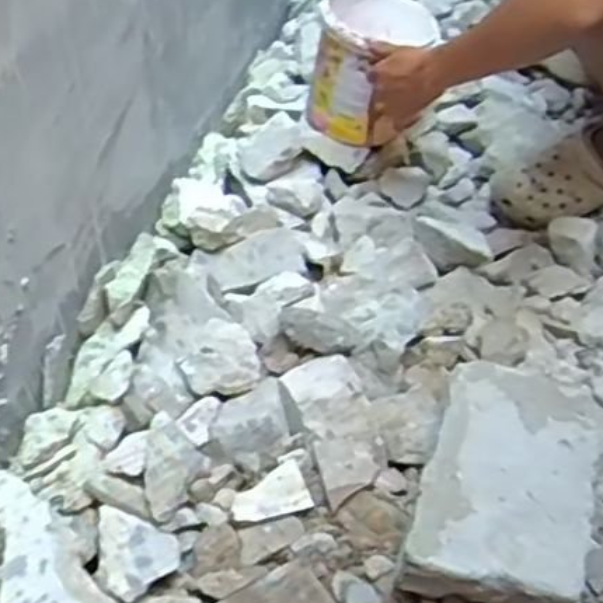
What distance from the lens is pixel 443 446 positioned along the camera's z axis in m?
0.85

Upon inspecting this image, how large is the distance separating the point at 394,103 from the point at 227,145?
0.27m

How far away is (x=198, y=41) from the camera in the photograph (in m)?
1.24

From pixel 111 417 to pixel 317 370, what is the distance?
0.24 meters

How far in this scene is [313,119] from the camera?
1.32m

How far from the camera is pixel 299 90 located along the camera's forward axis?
1373 mm

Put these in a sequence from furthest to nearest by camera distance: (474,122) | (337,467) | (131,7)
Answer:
(474,122), (131,7), (337,467)

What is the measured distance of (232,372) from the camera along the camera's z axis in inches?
40.10

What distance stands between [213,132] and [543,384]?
0.65 m

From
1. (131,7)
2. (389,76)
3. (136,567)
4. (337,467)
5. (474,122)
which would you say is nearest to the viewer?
(136,567)

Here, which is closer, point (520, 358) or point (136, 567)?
point (136, 567)

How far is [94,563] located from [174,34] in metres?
0.68

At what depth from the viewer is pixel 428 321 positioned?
3.587 feet

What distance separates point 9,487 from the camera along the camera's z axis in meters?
0.88

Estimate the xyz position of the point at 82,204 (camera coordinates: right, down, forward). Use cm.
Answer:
(-24.5, -10.8, 99.6)

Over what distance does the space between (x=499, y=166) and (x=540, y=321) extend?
30.9cm

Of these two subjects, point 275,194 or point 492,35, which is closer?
point 492,35

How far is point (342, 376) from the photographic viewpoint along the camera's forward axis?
1007 mm

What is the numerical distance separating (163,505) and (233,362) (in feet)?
0.72

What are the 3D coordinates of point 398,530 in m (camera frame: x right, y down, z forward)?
(0.098, 0.231, 0.882)

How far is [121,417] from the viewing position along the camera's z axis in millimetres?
969

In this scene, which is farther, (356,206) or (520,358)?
(356,206)

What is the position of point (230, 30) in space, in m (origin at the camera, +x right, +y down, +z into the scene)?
(-0.105, -0.400, 1.346)
